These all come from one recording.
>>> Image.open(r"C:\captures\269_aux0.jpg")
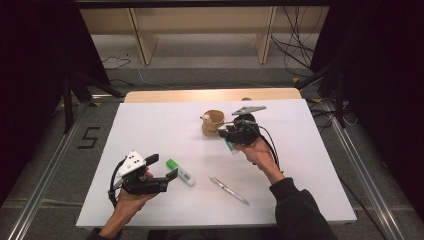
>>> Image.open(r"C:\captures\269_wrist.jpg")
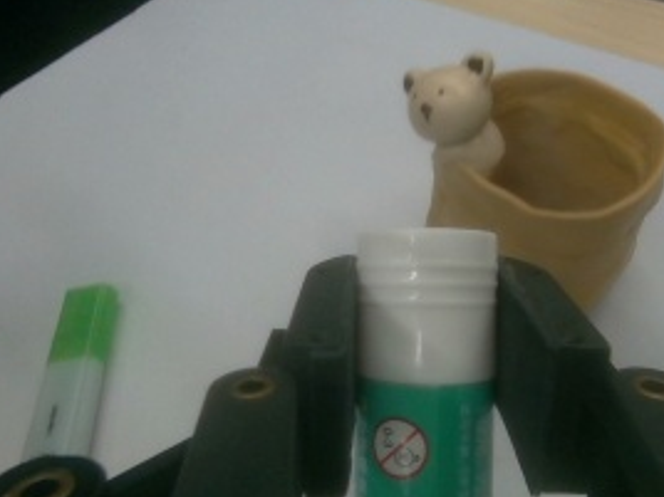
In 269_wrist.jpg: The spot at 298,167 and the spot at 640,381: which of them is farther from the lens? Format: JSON {"value": "spot at 298,167"}
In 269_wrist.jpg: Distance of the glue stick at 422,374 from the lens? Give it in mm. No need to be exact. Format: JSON {"value_mm": 72}
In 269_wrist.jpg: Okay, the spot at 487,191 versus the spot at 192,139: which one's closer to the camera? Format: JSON {"value": "spot at 487,191"}
